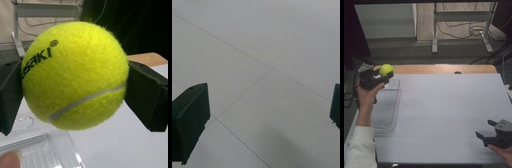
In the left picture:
[request] will need to grip the yellow-green tennis ball @ x=73, y=75, how wide is it
Reply in plain English.
[reply] Close to 2.1 in.
